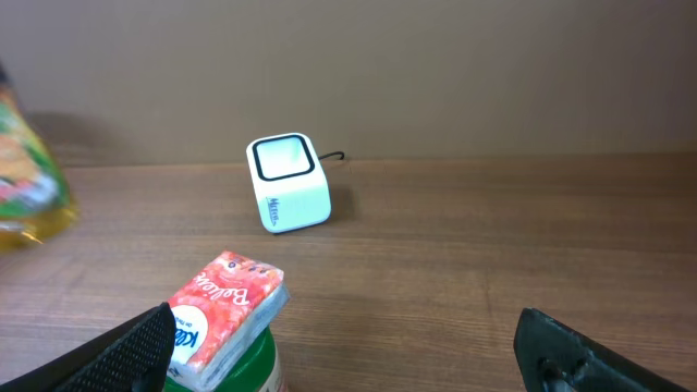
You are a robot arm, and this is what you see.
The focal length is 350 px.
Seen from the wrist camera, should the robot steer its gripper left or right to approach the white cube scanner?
left
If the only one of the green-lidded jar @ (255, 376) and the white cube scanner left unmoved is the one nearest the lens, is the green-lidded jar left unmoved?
yes
